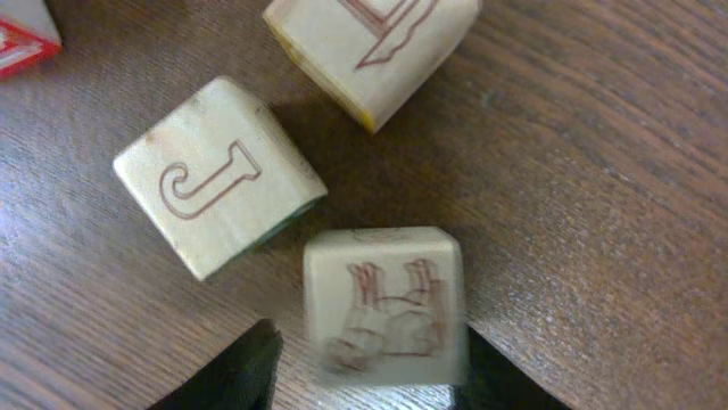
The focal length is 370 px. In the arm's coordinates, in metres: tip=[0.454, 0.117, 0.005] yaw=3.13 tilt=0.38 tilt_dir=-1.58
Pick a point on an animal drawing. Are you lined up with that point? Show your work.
Animal drawing: at (387, 302)
Spot straight below the gripper: (359, 339)
Offset right in the image ~ 0.006 m
Offset up in the image ~ 0.016 m
Image right, in the arm's axes = (cos(yaw), sin(yaw)) = (cos(3.13), sin(3.13)) = (-1.000, 0.012)
Image up, in the arm's axes = (-sin(yaw), cos(yaw)) = (-0.012, -1.000)
Move = offset right * image right + offset up * image up = 0.006 * (-1.000, 0.012) + 0.016 * (-0.012, -1.000) = (-0.006, -0.016) m
New position = tip + move = (0.454, 0.117) + (-0.006, -0.016) = (0.448, 0.101) m
Length of the move = sqrt((-0.006)**2 + (-0.016)**2) = 0.017 m
Lined up (within 0.02 m)? 0.017 < 0.02, so yes
